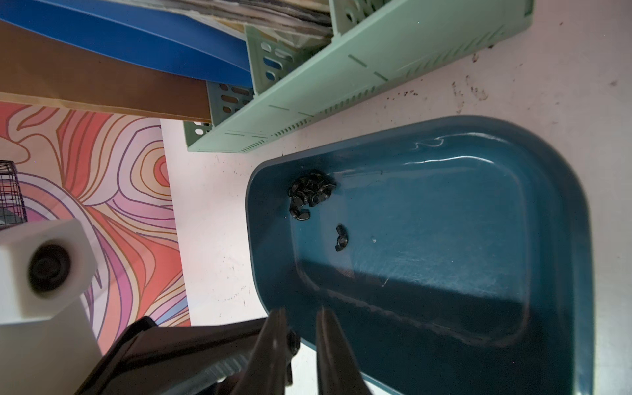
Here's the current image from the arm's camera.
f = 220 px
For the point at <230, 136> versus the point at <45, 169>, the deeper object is the point at <45, 169>.
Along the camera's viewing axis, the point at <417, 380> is 6.1 inches out.
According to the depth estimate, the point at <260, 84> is 7.4 inches from the camera.
